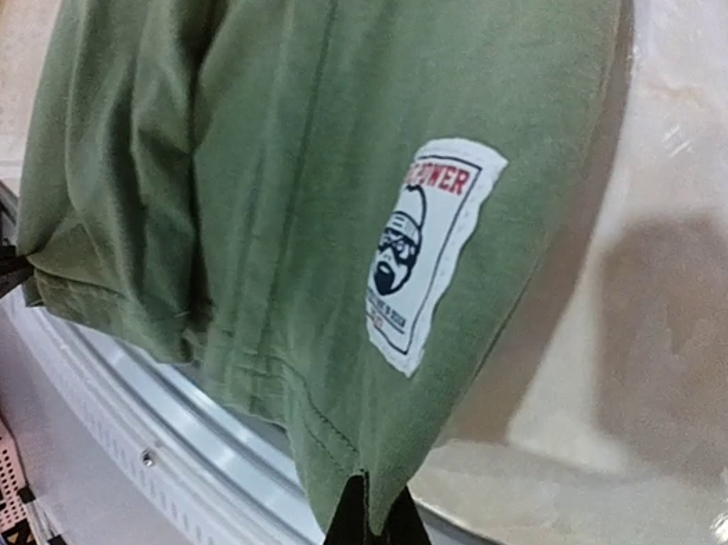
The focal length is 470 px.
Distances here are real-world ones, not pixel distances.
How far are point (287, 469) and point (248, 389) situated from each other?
0.040 m

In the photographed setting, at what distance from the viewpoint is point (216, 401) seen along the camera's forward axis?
0.196 metres

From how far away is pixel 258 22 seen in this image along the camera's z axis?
5.39 inches

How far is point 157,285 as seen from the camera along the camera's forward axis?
171 mm

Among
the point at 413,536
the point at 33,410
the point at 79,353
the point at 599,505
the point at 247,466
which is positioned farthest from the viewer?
the point at 33,410

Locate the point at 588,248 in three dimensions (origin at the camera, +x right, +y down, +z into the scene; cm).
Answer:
(5.3, -0.5, 10.3)

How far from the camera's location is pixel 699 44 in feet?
0.257

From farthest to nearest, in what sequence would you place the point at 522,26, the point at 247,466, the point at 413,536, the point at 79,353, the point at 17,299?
the point at 17,299, the point at 79,353, the point at 247,466, the point at 522,26, the point at 413,536

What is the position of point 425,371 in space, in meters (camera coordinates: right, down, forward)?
(0.012, 0.020, 0.094)

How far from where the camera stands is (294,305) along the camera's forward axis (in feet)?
0.492

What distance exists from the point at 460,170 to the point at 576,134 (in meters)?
0.026

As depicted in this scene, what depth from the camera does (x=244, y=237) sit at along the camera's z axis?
0.155 m

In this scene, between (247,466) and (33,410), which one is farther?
(33,410)

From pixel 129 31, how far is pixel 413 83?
129mm

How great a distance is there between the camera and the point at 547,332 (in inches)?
4.43

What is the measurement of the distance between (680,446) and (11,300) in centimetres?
50.4

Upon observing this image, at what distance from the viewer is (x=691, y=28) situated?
78 millimetres

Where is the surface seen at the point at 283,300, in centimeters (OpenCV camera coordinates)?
(-2.6, 0.9, 15.2)

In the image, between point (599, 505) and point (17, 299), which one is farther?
point (17, 299)

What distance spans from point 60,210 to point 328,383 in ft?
0.495

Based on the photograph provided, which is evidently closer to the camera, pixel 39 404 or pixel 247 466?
pixel 247 466

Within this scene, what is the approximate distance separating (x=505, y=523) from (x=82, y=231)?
20.5cm

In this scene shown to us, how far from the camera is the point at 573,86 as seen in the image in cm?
8.6
